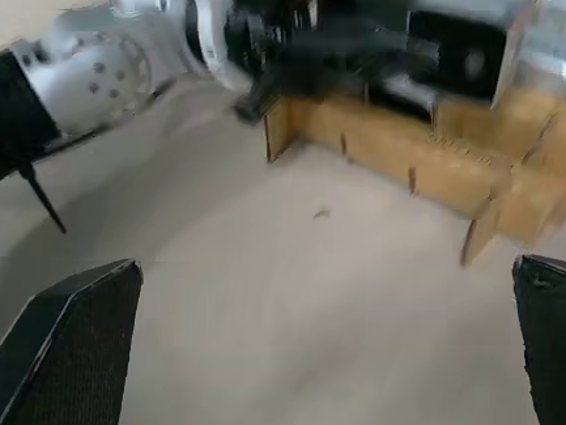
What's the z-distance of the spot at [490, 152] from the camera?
approximately 9.3 inches

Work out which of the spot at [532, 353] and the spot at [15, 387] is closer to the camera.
the spot at [15, 387]

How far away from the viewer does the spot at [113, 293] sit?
approximately 3.4 inches

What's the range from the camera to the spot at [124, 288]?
approximately 3.6 inches

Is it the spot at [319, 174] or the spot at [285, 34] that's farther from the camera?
the spot at [319, 174]

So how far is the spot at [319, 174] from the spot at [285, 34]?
approximately 3.3 inches

